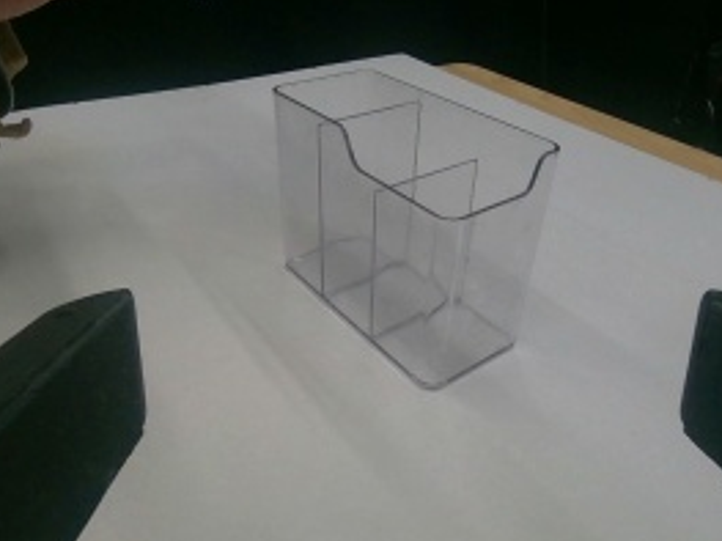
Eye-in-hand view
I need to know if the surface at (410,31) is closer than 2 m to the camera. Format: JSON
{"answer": true}

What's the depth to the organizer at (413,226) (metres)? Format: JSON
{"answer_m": 0.229}

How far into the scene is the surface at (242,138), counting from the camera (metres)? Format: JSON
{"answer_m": 0.501}

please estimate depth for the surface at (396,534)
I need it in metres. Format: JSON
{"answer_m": 0.206}

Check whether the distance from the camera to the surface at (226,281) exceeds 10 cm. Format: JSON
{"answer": true}

